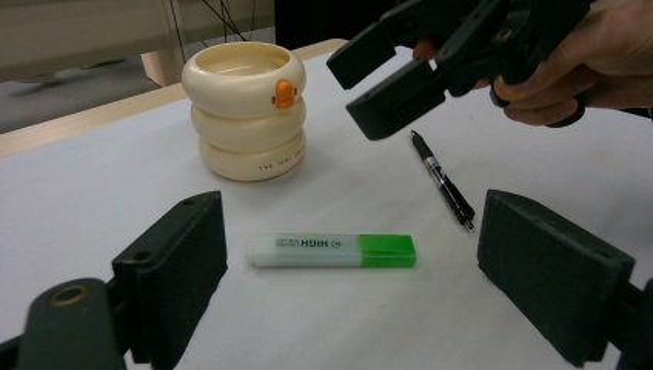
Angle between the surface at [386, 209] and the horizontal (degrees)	0
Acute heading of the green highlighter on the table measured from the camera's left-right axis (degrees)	1
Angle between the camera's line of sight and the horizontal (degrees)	40
